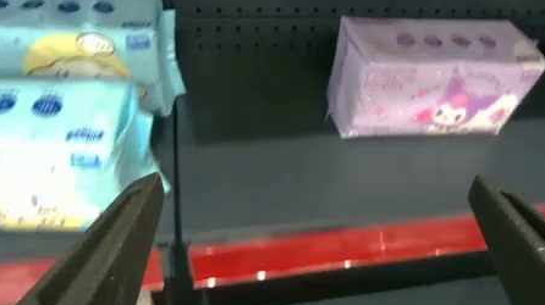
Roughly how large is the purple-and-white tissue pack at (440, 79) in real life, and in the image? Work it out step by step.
Physical size ≈ 21.5 cm
Opposite edges: (332, 77), (534, 81)
Apparent size = √((534 − 332)² + (81 − 77)²) = 202 px
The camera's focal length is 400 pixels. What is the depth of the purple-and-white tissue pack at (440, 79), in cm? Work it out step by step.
Distance from the camera = focal length × physical size ÷ apparent size = 400 × 21.5 ÷ 202 = 42.6 cm
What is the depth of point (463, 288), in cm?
82.2
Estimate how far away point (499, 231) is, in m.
0.110
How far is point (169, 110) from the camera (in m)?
0.457
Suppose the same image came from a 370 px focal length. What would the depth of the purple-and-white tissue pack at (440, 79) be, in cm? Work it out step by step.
Distance from the camera = focal length × physical size ÷ apparent size = 370 × 21.5 ÷ 202 = 39.4 cm
